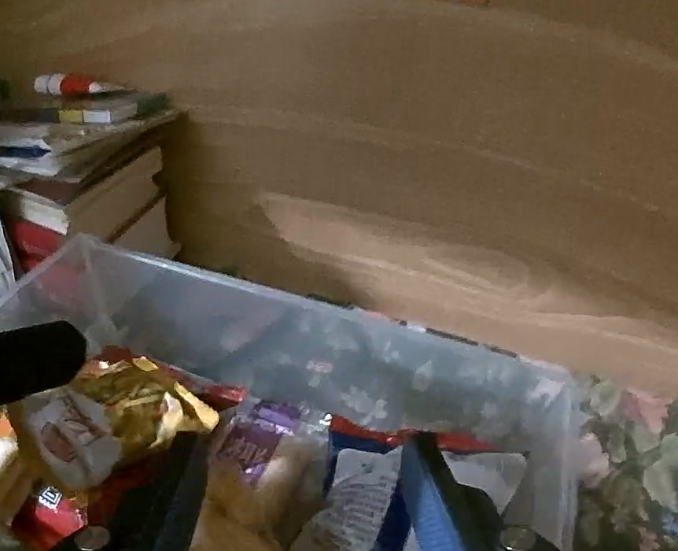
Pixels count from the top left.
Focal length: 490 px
<question>distance point x=141, y=141 and point x=30, y=340
Use cm.</question>
<answer>20.9 centimeters.</answer>
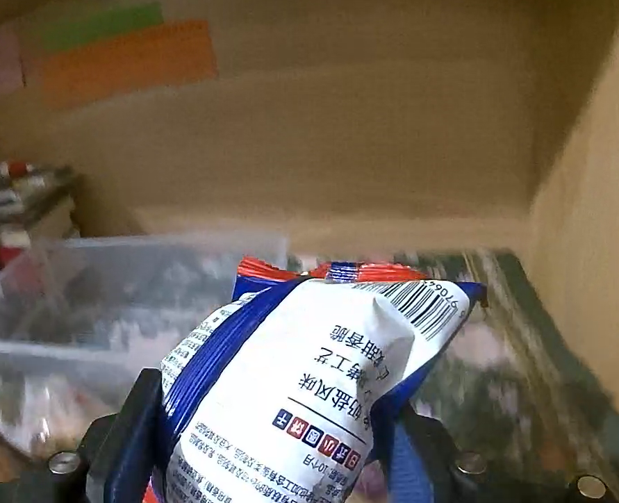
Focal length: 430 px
<question>distance point x=357, y=424 and point x=497, y=1
Use cm.</question>
<answer>39.7 centimeters.</answer>
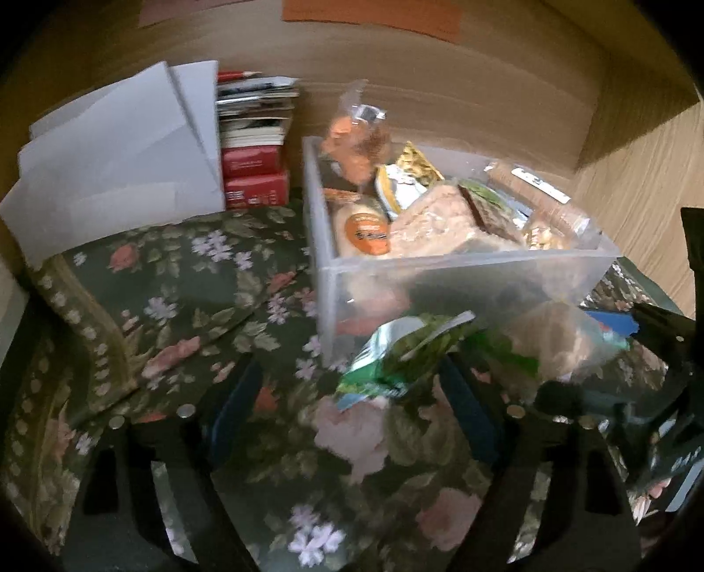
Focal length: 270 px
<question>distance point x=335, y=274 and point x=455, y=137
Use cm.</question>
<answer>32.9 centimeters.</answer>
